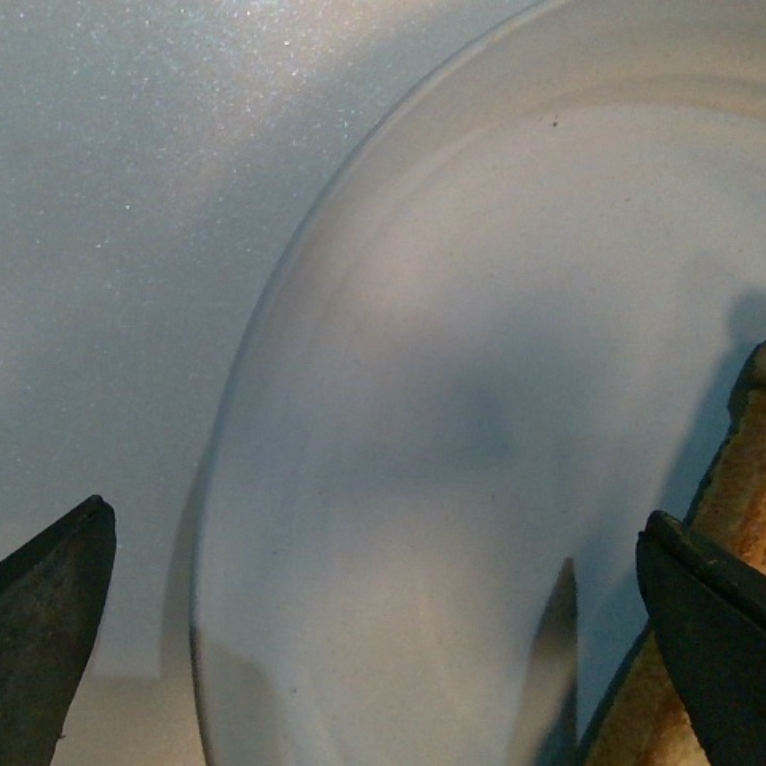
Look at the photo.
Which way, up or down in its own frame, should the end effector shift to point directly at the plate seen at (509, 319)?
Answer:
up
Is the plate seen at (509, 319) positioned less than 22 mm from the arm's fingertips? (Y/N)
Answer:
N
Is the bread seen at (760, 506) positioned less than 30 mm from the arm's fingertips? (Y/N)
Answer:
N
